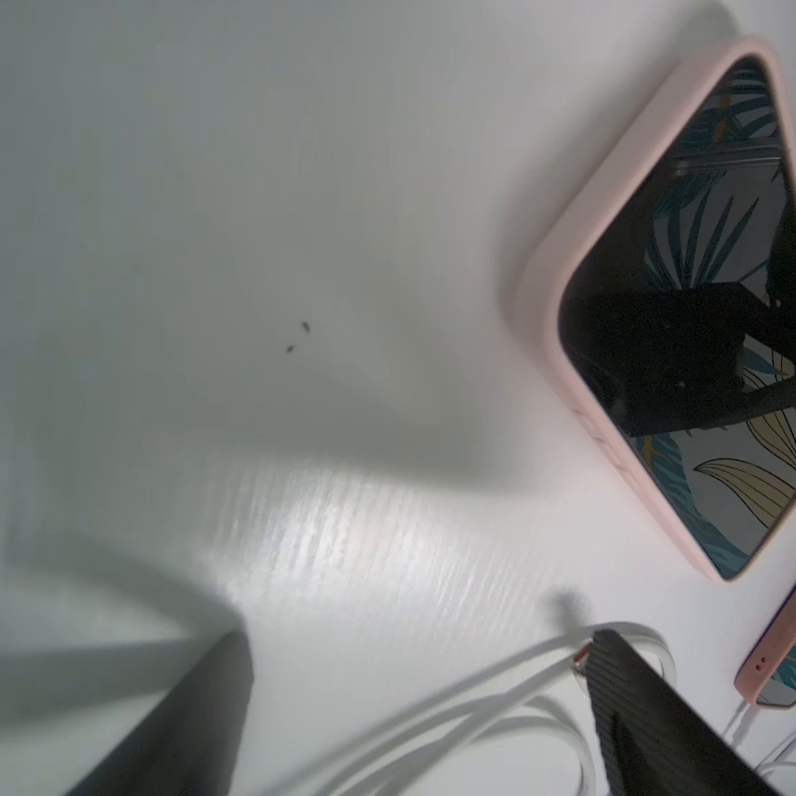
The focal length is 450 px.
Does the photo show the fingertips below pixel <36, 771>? no
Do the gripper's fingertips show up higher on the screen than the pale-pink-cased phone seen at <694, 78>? no
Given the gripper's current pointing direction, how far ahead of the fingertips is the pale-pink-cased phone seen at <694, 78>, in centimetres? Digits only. 4.4
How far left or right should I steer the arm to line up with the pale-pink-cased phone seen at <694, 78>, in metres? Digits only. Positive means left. -0.055
